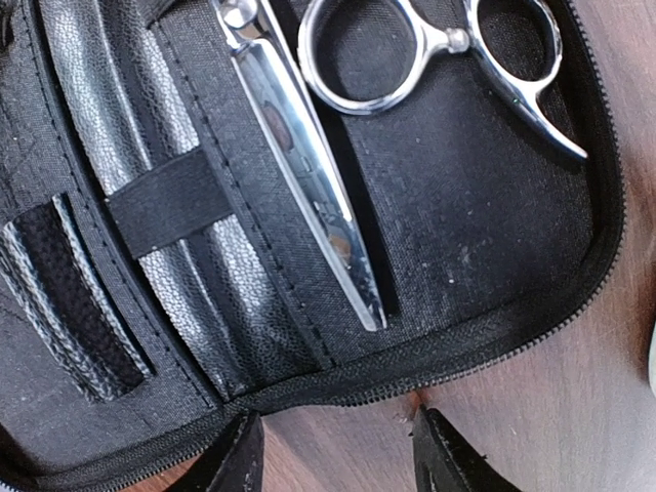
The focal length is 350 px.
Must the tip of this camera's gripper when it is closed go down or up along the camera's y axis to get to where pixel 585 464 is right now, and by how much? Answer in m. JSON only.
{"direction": "down", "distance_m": 0.046}

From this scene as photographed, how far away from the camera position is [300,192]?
70 millimetres

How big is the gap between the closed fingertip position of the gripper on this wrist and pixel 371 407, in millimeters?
12

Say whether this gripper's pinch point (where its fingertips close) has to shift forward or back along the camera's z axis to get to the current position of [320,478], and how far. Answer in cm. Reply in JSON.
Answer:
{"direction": "forward", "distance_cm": 1.8}

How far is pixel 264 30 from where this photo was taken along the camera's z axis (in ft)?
0.191

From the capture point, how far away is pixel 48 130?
0.212 feet

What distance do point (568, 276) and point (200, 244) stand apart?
8.8cm

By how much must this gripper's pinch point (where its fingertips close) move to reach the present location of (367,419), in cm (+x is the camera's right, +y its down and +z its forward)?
(0.9, 0.0, 0.7)

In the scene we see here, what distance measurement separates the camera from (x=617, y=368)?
9.1 centimetres

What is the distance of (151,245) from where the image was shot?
0.248ft

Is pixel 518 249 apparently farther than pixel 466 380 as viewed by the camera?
No

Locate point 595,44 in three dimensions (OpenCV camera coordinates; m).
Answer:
(0.069, -0.053, 0.063)

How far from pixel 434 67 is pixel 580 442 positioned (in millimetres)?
148

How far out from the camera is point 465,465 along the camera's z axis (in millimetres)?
62

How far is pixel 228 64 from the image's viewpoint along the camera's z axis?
0.210 ft

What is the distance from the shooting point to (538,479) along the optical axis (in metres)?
0.109

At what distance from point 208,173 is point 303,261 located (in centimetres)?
2.9

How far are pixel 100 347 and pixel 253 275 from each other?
0.046m

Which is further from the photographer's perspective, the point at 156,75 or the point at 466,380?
the point at 466,380

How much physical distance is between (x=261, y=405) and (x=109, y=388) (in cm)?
4.3

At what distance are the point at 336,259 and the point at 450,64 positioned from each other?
0.048 m

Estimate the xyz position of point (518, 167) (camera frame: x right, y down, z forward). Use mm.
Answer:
(40, -17, 67)

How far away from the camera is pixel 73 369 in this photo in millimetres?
72

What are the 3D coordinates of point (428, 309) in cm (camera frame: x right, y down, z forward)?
(2.3, 1.5, 7.9)
